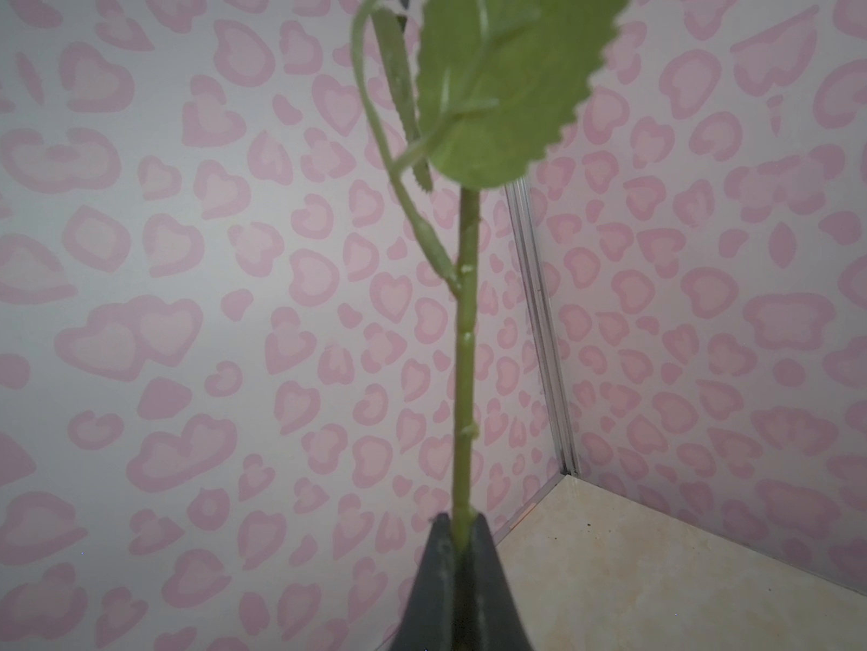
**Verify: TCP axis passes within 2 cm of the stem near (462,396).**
No.

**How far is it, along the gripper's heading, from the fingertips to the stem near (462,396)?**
0.6 cm.

